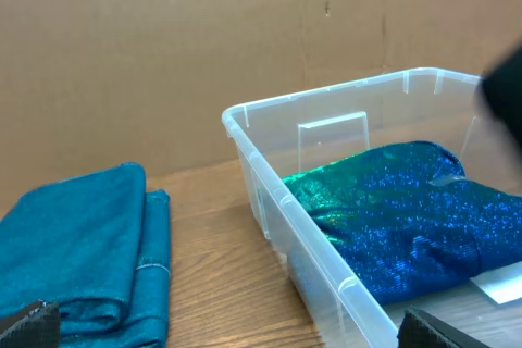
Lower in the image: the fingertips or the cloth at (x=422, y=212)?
the fingertips
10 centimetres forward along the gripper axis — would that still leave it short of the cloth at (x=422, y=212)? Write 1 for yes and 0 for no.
1
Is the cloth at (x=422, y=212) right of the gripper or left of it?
right
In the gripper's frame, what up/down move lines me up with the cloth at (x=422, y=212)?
7.8 centimetres down
